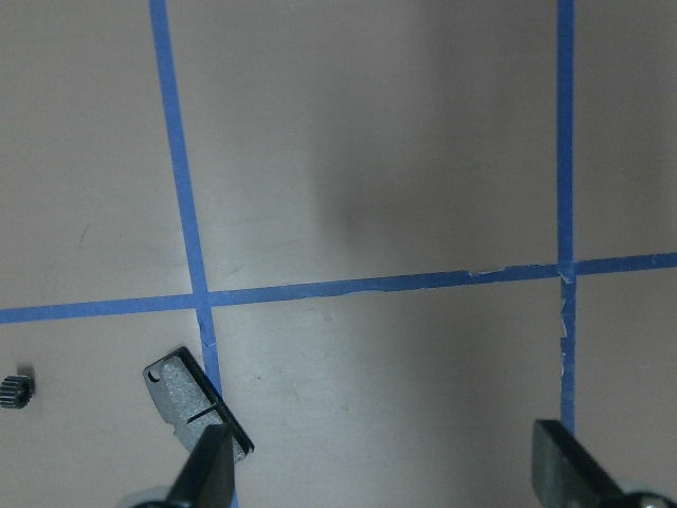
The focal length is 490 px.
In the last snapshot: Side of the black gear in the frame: left.
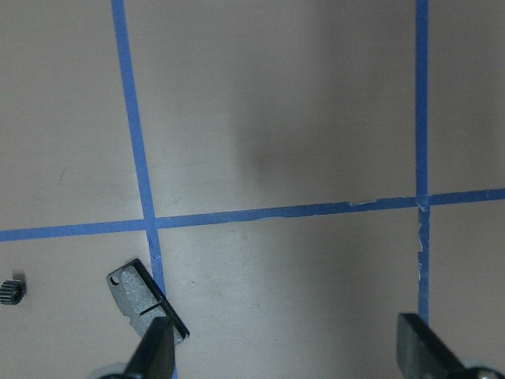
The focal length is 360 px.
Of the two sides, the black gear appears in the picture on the left.
